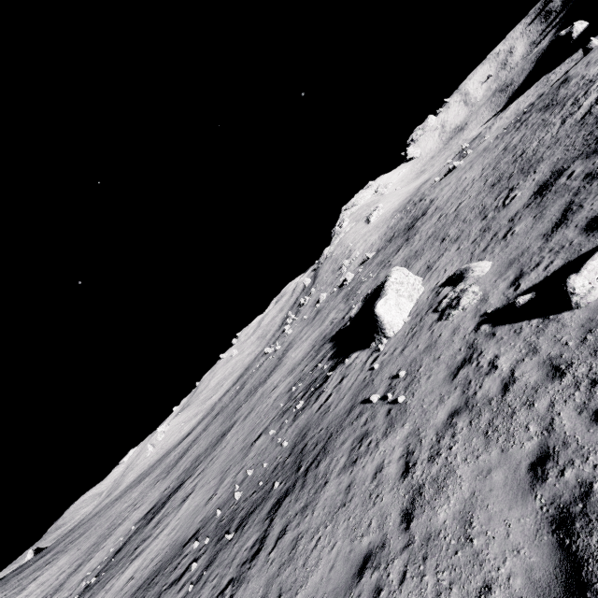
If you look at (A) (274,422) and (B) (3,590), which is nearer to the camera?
(A) (274,422)

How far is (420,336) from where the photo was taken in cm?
1305

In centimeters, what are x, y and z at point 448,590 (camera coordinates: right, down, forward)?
(240, 470, 482)

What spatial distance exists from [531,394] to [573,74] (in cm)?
4695

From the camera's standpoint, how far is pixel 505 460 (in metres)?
5.78

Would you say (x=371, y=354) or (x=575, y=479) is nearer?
(x=575, y=479)

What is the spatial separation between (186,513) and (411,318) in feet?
62.9

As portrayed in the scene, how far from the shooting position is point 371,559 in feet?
20.8

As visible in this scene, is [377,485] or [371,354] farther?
[371,354]

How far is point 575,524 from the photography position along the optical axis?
13.9 feet

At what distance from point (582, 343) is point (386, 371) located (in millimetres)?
7294

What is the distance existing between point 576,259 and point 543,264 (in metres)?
1.59

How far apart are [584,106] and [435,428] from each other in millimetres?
27195

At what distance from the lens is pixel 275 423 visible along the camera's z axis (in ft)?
66.9

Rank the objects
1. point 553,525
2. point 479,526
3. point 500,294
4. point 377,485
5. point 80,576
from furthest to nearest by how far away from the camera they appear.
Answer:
point 80,576
point 500,294
point 377,485
point 479,526
point 553,525

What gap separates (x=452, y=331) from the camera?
11.2m

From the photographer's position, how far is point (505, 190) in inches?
843

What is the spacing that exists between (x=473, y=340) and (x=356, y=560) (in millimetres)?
6966

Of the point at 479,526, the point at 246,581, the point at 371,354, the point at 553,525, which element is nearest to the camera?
the point at 553,525

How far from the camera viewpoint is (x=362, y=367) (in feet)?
51.7

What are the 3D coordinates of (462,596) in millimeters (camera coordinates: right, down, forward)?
(2518, 4596, 4617)

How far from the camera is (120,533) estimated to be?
33.1 metres

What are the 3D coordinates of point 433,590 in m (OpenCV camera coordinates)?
(2.24, 4.87, 4.98)
